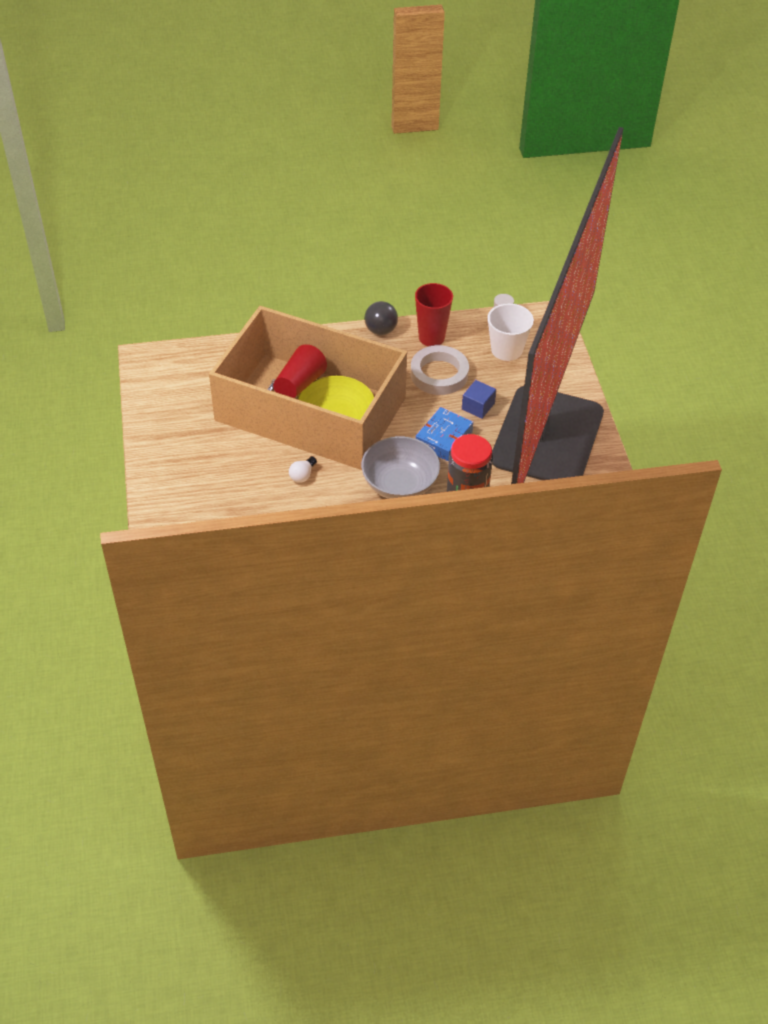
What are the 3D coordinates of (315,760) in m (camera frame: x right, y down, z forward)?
(-0.127, 0.461, 2.460)

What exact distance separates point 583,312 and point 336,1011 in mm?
1380

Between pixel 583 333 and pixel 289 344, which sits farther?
pixel 583 333

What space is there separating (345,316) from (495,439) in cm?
138.6

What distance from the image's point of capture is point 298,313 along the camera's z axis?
12.224 feet

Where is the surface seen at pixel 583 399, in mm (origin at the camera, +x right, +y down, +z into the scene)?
(375, -211, 2490)

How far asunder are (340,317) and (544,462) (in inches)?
57.69

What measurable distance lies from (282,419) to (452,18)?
2888mm

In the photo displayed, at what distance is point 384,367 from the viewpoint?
245.3 cm

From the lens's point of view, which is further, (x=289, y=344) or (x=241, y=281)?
(x=241, y=281)

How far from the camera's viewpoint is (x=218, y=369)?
238.0 centimetres

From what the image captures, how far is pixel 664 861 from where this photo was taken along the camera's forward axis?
2.686 m

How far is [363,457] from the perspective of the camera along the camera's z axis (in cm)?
233.9

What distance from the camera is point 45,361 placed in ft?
11.774

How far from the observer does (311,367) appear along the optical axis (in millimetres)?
2427

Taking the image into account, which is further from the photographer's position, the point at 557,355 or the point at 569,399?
the point at 569,399

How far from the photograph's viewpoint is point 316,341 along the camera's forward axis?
2478 millimetres

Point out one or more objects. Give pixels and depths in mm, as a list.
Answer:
- cup (300, 371): 2407 mm
- block (478, 399): 2443 mm
